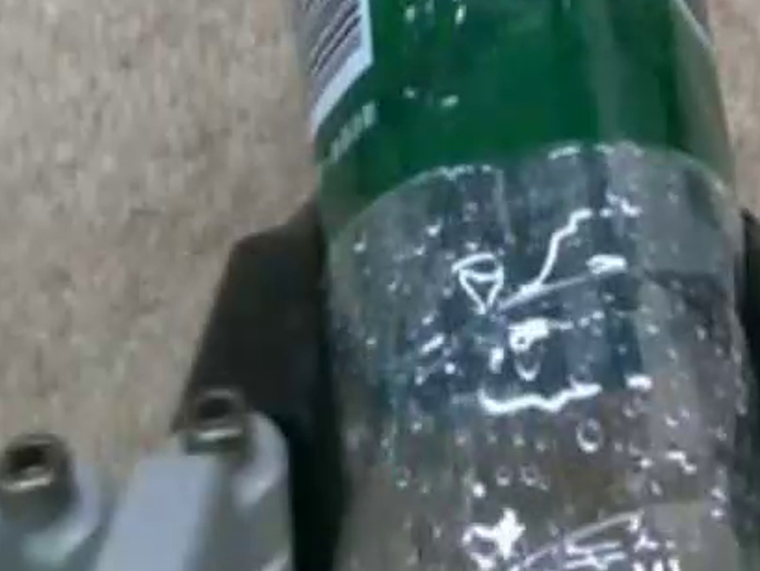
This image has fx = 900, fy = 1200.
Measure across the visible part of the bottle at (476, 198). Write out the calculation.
Actual span ~ 4.6 cm
Edge pixels: (321, 203), (730, 190)
Span in pixels = sqrt((730 - 321)**2 + (203 - 190)**2) = 409 px
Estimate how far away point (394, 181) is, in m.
0.10
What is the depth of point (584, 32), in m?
0.10
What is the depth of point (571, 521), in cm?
8.7
